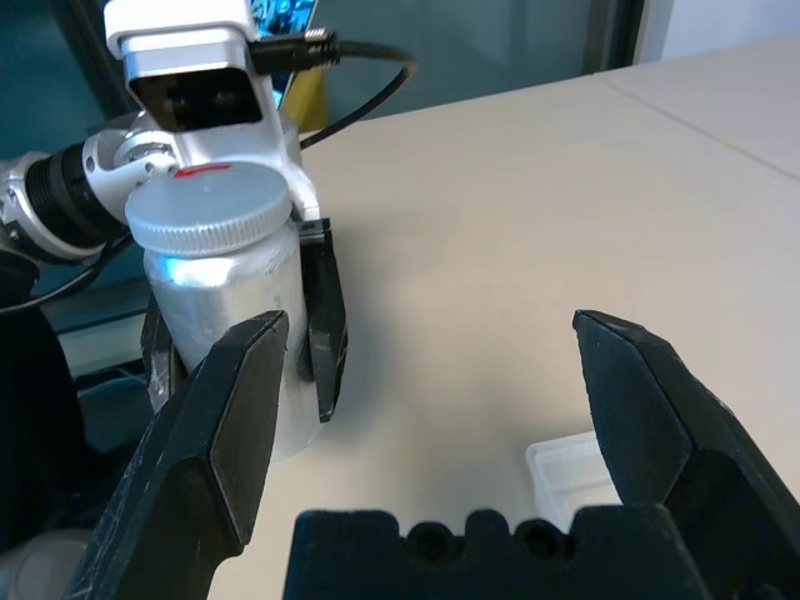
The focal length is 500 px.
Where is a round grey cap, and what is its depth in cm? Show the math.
Pixel: (213, 209)
Edges: (129, 225), (288, 195)
Size in pixels = √((288 - 129)² + (225 - 195)²) = 162 px
Physical size ≈ 5.0 cm
Distance = focal length × physical size / size in pixels = 500 × 5.0 / 162 = 15.4 cm
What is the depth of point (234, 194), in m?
0.160
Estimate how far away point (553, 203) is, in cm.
49.3
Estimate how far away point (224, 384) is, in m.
0.092
